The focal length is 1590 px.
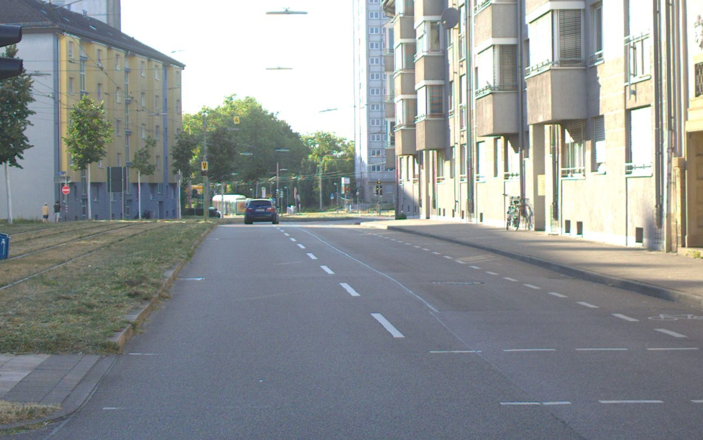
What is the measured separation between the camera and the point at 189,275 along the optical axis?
27.8m

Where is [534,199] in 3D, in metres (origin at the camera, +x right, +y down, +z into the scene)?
(5.56, -0.60, 48.45)

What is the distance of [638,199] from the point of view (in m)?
35.6

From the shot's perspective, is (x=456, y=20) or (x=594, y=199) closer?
(x=594, y=199)

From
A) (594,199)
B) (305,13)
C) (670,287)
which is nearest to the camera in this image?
(670,287)

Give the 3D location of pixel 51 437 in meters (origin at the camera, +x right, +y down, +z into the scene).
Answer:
(-1.90, 1.37, 10.11)

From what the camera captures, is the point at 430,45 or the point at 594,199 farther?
the point at 430,45

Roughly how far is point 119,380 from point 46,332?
2.88m

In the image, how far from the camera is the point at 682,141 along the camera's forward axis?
104 ft

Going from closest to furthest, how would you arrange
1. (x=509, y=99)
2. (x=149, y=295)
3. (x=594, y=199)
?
(x=149, y=295) < (x=594, y=199) < (x=509, y=99)

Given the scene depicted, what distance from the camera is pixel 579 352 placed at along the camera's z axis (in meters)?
15.4

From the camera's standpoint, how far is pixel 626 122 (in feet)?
120

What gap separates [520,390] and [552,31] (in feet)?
97.5

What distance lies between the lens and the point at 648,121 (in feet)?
115

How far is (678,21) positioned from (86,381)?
853 inches

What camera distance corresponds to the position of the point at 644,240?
35113mm

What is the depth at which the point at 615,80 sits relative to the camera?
3770 centimetres

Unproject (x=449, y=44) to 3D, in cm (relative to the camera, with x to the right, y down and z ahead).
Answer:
(417, -741, 6796)

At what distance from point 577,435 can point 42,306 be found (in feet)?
35.6

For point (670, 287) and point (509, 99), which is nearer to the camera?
point (670, 287)

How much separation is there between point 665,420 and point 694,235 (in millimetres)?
20884

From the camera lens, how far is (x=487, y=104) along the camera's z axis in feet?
194

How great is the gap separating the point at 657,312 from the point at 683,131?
486 inches
